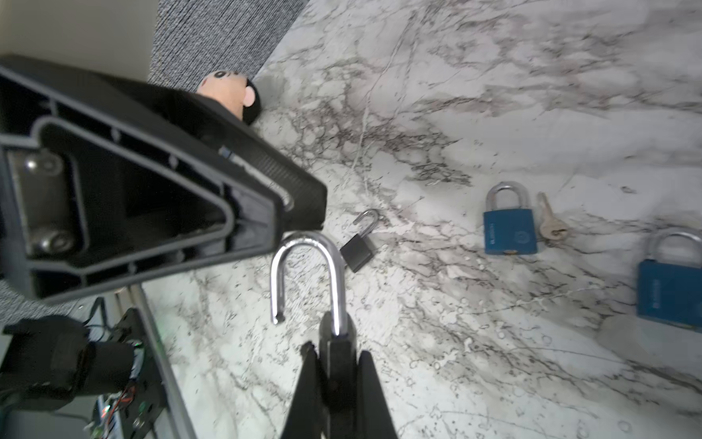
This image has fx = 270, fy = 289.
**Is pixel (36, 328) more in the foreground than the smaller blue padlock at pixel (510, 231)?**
no

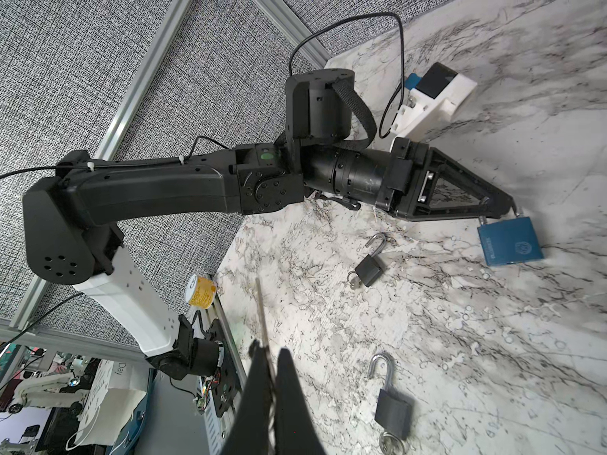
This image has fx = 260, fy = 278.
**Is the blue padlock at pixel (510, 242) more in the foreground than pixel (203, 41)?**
yes

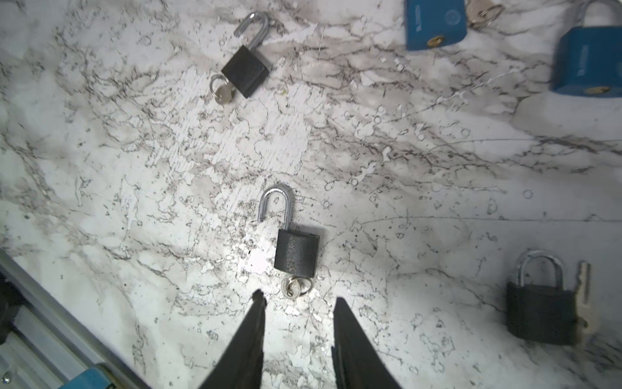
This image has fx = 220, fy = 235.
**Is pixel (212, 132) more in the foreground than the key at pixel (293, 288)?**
no

